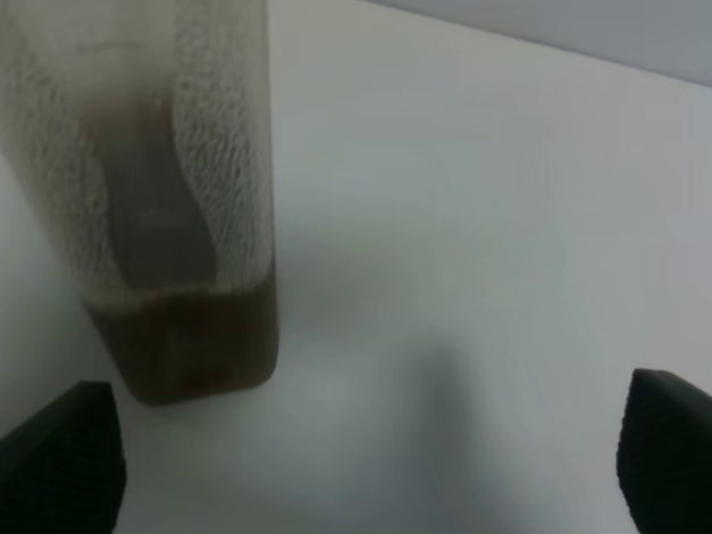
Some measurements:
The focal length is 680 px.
how far away is the point at column 487, row 193 from the camera in this shot
1: 11.0 cm
2: 37.2 cm
3: 20.2 cm
4: 68.4 cm

3

Distance to the point at column 558, row 44 exceeds distance to the point at column 518, row 344 by how much?
1: 6.8 cm
2: 11.1 cm

1

Estimate depth: the point at column 402, row 15.
1: 24.6 cm
2: 45.2 cm

1

Give me the depth of the point at column 324, row 342.
1: 8.7 cm
2: 33.1 cm
3: 17.0 cm

3

